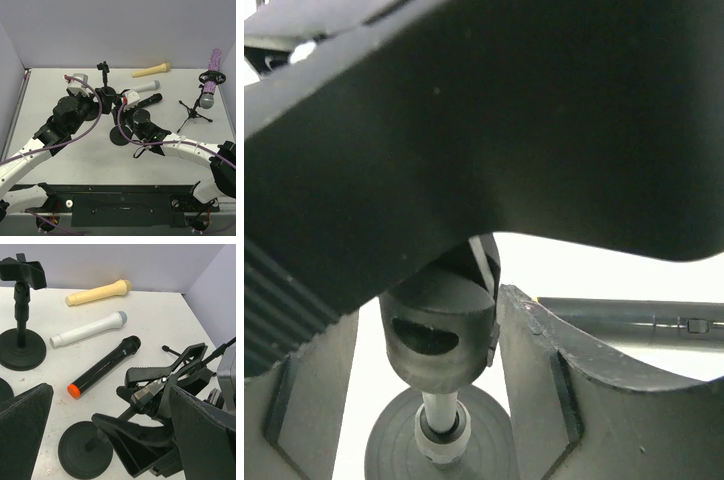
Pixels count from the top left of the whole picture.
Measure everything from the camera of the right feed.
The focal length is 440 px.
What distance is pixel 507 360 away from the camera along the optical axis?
0.429ft

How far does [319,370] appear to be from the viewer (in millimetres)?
94

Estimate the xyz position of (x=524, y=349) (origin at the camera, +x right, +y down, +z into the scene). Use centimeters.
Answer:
(1.0, 2.7, 10.7)

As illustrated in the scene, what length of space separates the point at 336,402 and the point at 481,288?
4.9cm

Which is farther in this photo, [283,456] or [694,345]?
[694,345]

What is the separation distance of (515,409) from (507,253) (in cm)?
28.0

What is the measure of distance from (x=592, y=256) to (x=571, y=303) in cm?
7.4

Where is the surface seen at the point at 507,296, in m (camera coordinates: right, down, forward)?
(0.007, 0.017, 0.132)

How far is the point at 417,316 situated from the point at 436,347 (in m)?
0.014

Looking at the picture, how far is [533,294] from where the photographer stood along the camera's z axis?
14.91 inches

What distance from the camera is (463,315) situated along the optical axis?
0.110 meters

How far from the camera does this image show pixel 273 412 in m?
0.067

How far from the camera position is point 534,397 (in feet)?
0.319

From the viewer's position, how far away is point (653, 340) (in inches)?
13.44

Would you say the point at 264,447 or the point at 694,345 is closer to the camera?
the point at 264,447

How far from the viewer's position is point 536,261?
396 mm

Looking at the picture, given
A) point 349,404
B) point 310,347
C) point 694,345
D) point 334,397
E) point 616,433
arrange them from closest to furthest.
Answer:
point 616,433
point 310,347
point 334,397
point 349,404
point 694,345
